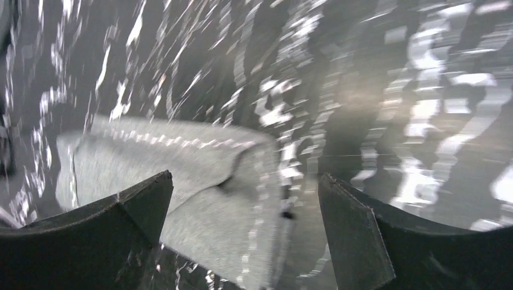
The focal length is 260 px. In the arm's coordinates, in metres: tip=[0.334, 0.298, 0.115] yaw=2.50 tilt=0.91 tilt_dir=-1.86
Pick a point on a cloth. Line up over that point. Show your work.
Cloth: at (223, 225)
Going straight down, the gripper lands at: (290, 162)
Offset right in the image ≈ -0.054 m
Offset up in the image ≈ -0.055 m
Image right, in the arm's axes = (cos(yaw), sin(yaw)) = (cos(2.50), sin(2.50)) = (-0.801, 0.598)
Image up, in the arm's axes = (-sin(yaw), cos(yaw)) = (-0.598, -0.801)
Move = offset right × image right + offset up × image up = -0.054 × (-0.801, 0.598) + (-0.055) × (-0.598, -0.801) = (0.076, 0.012) m
New position = tip + move = (0.334, 0.298) + (0.076, 0.012) = (0.410, 0.310) m
Length of the move = √(0.076² + 0.012²) = 0.077 m
Lined up already (within 0.02 m)? 0.077 ≥ 0.02, so no
